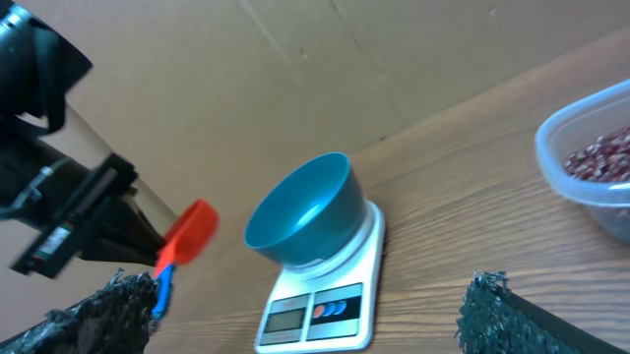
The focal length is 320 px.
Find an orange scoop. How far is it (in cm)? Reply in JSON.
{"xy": [191, 232], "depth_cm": 25.7}
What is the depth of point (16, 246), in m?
0.745
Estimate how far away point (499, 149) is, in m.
0.395
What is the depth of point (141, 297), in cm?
8.7
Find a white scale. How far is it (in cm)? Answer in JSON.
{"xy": [318, 316], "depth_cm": 34.1}
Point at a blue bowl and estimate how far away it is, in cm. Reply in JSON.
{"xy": [320, 220], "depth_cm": 33.6}
